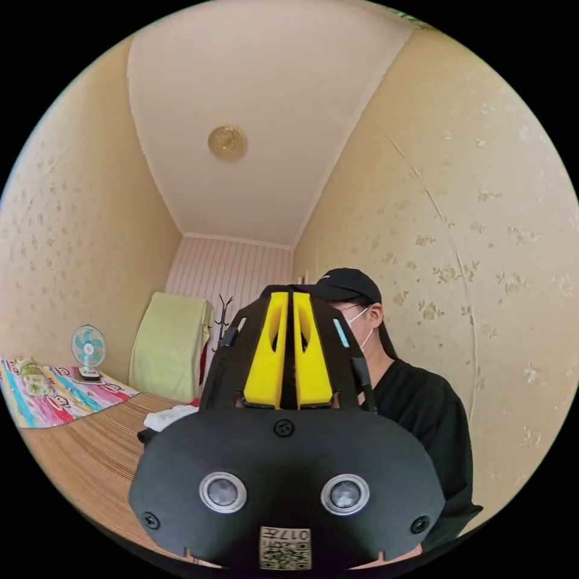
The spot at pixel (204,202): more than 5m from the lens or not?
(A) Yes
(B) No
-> (B) No
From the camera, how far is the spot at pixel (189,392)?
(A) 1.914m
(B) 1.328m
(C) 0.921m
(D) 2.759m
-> (A) 1.914m
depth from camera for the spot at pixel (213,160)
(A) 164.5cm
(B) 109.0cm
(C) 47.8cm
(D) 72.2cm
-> (A) 164.5cm
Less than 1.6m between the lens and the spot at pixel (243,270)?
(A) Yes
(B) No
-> (B) No
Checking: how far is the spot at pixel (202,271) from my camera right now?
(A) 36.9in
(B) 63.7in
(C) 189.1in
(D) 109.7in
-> (D) 109.7in
